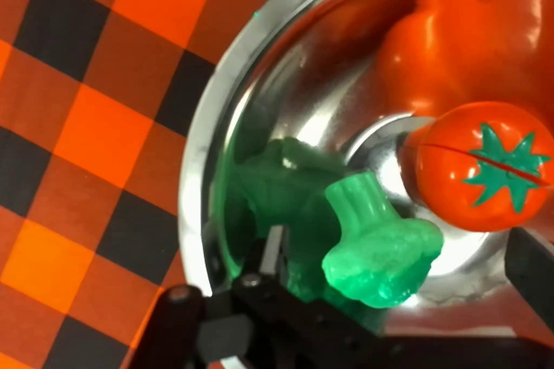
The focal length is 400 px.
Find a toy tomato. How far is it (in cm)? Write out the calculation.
Position in the image: (487, 164)
Edge pixels: (426, 203), (546, 129)
Size in the image = √((546 − 426)² + (203 − 129)²) = 141 px
Physical size ≈ 5.4 cm
Depth = focal length × physical size / size in the image = 400 × 5.4 / 141 = 15.3 cm
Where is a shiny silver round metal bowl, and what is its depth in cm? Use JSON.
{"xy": [288, 90], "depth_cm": 16.1}
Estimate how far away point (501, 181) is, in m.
0.155
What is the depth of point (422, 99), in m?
0.187
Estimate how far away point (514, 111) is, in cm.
15.6
